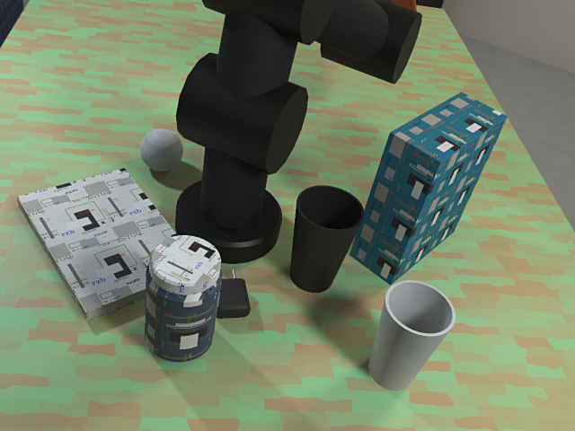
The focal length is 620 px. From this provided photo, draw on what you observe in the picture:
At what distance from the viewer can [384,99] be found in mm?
1091

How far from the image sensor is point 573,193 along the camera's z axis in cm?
266.7

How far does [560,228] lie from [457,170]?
29.5cm

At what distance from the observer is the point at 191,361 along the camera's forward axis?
2.049 ft

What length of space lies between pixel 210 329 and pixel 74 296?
0.156 meters

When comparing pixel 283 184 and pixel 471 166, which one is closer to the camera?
pixel 471 166

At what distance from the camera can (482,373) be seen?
2.214 ft

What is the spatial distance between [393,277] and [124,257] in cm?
31.3

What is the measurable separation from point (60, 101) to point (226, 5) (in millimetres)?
442

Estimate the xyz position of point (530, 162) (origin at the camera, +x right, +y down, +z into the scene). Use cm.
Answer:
(39.7, -8.7, 101.6)

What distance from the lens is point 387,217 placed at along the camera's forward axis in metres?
0.708

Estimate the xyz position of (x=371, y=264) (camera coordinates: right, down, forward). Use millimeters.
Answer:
(102, 60, 757)

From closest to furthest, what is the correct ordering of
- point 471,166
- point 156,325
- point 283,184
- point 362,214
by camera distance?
point 156,325 → point 362,214 → point 471,166 → point 283,184

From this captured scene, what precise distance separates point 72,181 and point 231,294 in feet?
0.854

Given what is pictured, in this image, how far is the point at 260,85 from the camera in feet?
2.011

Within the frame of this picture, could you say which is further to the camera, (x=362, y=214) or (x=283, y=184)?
(x=283, y=184)

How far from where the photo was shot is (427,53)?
1263mm

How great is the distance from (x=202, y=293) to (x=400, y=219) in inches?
9.94

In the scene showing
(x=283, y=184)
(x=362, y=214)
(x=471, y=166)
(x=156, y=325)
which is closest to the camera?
(x=156, y=325)

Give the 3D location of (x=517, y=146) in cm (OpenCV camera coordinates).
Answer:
(38.6, -11.5, 104.5)

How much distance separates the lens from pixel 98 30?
1.104m

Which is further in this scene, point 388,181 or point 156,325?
point 388,181

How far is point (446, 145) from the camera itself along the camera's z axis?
655 mm
